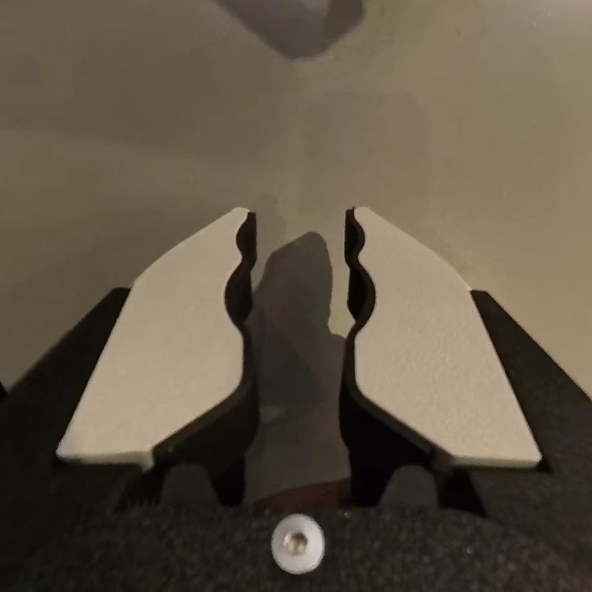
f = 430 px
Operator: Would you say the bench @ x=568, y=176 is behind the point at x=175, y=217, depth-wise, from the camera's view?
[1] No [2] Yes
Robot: [2]
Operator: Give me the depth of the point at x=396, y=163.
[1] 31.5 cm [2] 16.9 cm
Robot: [2]
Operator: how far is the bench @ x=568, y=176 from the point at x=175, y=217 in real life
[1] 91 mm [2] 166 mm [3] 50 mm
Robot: [2]
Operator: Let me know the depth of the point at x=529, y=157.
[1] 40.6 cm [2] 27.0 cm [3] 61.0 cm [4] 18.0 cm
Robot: [4]
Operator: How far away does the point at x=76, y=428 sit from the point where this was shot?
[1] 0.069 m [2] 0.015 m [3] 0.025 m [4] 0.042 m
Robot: [1]
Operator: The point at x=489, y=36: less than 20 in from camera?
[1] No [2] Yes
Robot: [2]
